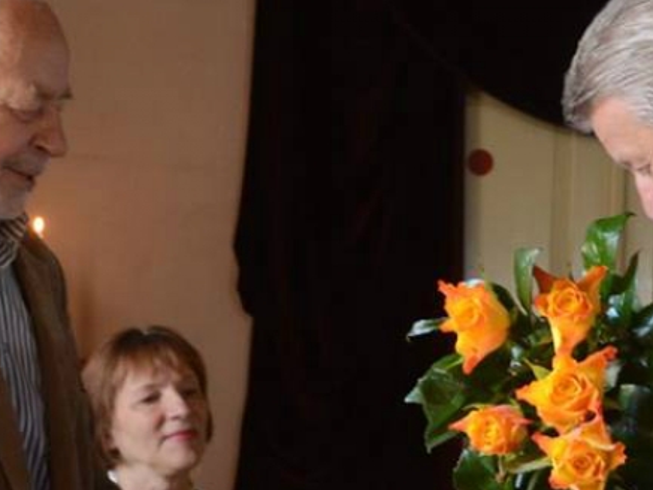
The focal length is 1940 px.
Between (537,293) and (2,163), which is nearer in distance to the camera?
(537,293)

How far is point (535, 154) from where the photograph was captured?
566 cm

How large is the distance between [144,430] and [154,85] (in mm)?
1521

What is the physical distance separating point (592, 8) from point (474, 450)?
3676 millimetres

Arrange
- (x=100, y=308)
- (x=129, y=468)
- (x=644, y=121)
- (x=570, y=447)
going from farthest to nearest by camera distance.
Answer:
(x=100, y=308)
(x=129, y=468)
(x=644, y=121)
(x=570, y=447)

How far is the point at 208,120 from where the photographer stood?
5.49 m

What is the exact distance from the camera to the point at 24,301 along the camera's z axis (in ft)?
8.82

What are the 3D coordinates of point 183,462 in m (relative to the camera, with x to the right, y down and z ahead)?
(-0.31, 0.46, 4.14)

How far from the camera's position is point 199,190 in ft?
18.0

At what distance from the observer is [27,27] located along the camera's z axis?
2599 mm

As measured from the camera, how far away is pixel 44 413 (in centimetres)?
261

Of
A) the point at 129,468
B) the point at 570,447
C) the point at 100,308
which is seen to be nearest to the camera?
the point at 570,447

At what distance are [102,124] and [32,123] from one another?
281 cm

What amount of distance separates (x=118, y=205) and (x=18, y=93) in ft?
9.33

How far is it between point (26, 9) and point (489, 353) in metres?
0.93

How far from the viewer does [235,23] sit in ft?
18.1

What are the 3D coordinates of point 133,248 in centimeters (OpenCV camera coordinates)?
(-53, 1, 541)

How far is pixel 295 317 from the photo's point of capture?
17.8 feet

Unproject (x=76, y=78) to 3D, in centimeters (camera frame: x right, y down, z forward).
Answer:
(-68, -46, 539)

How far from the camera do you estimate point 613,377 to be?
1.96 meters

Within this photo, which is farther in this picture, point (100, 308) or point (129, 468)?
point (100, 308)

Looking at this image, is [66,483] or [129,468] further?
[129,468]

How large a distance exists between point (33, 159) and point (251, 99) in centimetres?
289
